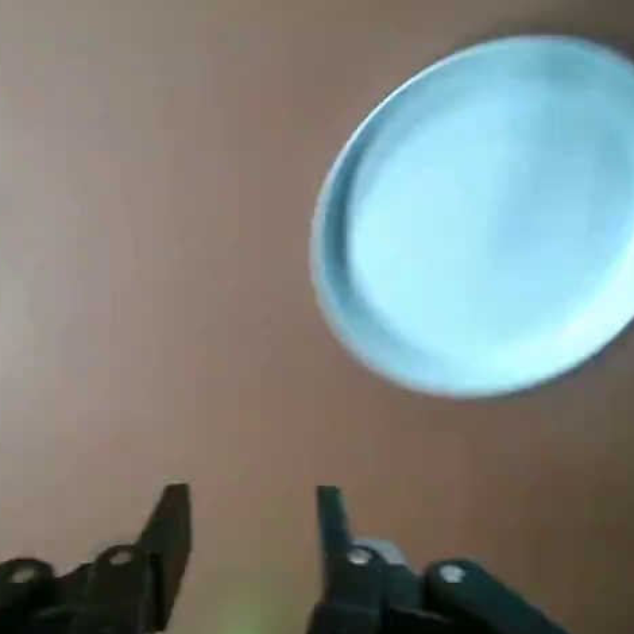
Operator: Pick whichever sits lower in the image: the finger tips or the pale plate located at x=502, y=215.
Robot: The finger tips
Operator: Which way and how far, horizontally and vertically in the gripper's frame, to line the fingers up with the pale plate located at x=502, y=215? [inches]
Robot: Right: 4.9 inches, up: 3.9 inches
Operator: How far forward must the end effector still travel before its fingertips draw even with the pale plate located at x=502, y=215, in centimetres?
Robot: 13.6 centimetres
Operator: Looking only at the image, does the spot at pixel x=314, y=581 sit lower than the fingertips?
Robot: Yes
